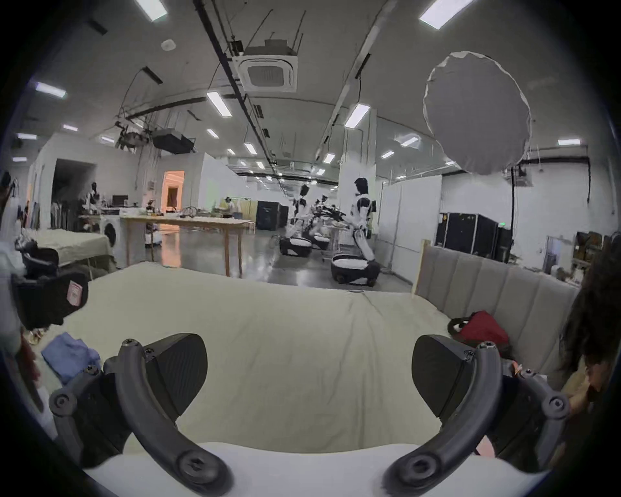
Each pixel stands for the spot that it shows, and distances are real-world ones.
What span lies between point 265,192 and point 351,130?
16.252 feet

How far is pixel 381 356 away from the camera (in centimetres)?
50.9

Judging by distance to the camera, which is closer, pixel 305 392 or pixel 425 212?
pixel 305 392

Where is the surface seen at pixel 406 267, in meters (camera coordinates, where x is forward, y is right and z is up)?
(2.903, 1.672, -0.325)

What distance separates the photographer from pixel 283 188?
334.21 inches

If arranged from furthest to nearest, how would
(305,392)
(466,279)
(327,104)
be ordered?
(327,104) > (466,279) > (305,392)

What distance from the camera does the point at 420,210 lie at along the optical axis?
260.0 centimetres

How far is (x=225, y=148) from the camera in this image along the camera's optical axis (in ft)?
24.975

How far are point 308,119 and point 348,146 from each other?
2304mm

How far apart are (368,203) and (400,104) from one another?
4.859m

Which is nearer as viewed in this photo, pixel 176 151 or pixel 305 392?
pixel 305 392

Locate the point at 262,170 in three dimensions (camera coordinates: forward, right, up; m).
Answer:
(8.549, -2.424, 3.940)

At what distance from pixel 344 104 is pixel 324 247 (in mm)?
5056

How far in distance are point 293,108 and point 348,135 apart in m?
2.391

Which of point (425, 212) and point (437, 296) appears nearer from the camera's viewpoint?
point (437, 296)

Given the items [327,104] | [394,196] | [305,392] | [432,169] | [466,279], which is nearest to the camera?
[305,392]

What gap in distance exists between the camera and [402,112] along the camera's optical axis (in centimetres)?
468.1

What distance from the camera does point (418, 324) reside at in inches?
28.06

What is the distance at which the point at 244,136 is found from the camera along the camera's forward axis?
7.268 meters

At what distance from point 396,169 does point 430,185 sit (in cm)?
730.0

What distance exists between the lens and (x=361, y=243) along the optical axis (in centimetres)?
261.4

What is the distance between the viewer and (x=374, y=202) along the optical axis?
245.2 centimetres

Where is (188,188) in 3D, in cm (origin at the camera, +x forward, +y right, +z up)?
(598.2, -482.7, 238.2)
